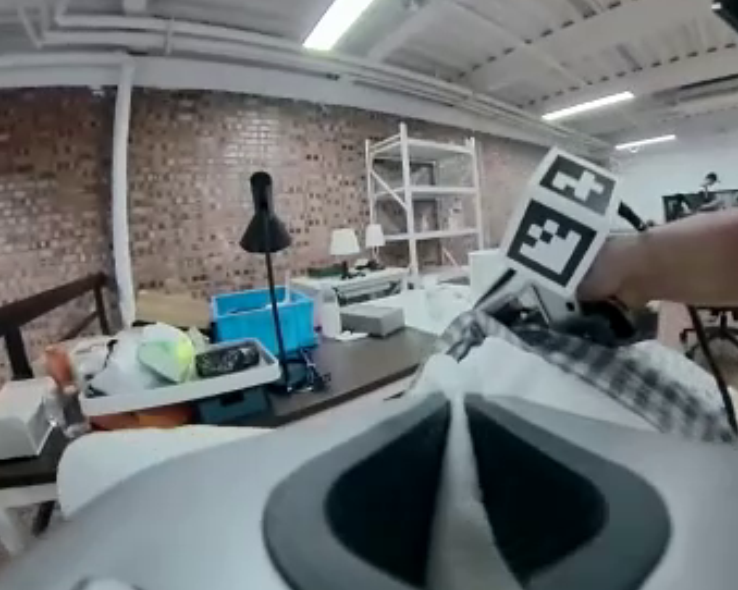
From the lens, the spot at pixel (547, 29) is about 89.4 inches away.
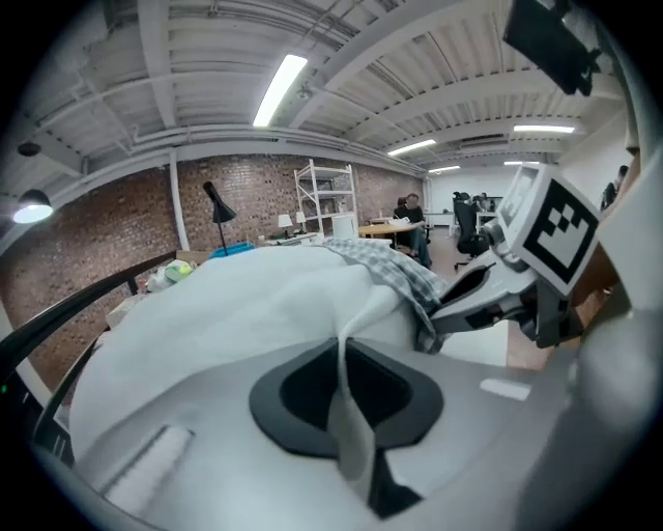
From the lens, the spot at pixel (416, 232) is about 91.4 inches away.
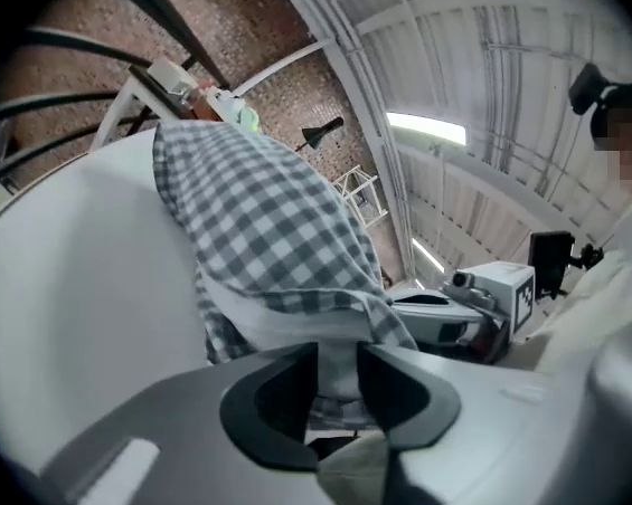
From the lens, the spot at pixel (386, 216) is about 170.6 inches away.
